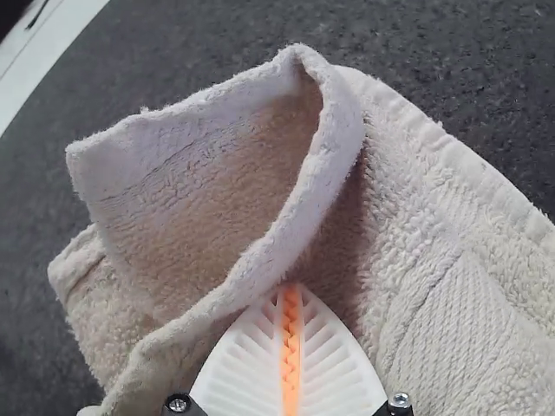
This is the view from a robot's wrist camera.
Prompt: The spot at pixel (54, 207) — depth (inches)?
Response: about 9.7 inches

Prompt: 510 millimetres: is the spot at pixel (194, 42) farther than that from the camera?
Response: no

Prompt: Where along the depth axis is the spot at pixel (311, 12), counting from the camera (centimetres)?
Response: about 21.1 centimetres

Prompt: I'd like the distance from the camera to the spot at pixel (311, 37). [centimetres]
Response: about 20.2 centimetres

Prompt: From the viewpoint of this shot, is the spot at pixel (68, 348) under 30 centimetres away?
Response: yes

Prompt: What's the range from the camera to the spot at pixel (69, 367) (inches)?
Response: about 7.4 inches

